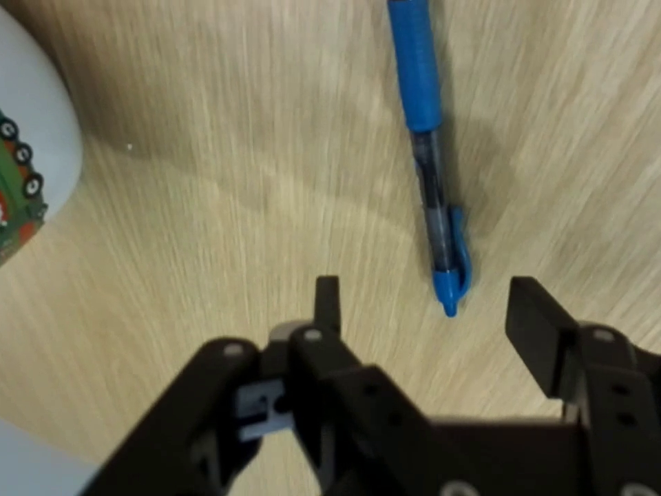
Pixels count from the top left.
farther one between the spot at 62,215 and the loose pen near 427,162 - the spot at 62,215
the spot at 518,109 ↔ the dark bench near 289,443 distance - no dark bench in view
